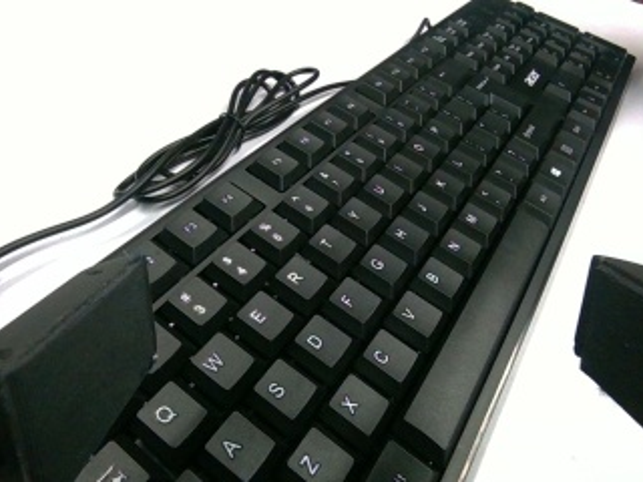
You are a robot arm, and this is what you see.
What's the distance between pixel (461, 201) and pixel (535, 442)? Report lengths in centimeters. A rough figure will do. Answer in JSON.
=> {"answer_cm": 10}
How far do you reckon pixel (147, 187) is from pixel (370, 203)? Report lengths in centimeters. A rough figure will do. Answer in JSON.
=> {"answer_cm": 9}
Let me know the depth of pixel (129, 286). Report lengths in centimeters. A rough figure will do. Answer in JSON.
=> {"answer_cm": 8}
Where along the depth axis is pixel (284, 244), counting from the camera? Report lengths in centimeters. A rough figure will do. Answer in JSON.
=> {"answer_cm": 15}
